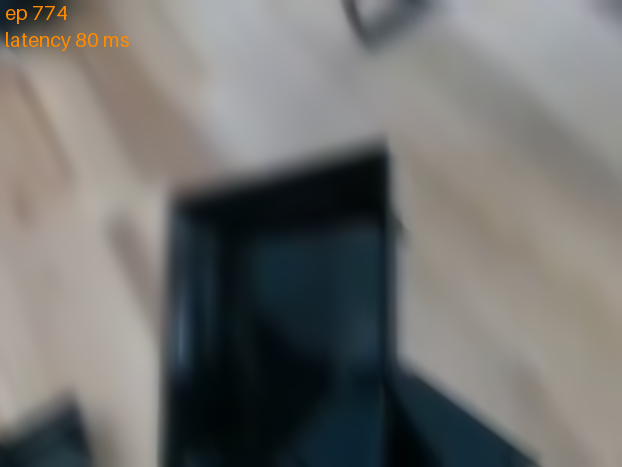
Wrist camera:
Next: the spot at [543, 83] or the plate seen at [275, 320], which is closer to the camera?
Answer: The plate seen at [275, 320].
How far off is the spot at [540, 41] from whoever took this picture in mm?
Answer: About 332 mm.
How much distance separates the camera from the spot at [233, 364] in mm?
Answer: About 139 mm.
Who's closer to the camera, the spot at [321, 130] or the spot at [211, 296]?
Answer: The spot at [211, 296].
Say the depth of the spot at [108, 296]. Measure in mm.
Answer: About 344 mm.
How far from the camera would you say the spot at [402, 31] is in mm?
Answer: About 366 mm.
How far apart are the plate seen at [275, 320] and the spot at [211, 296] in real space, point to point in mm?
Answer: About 16 mm.
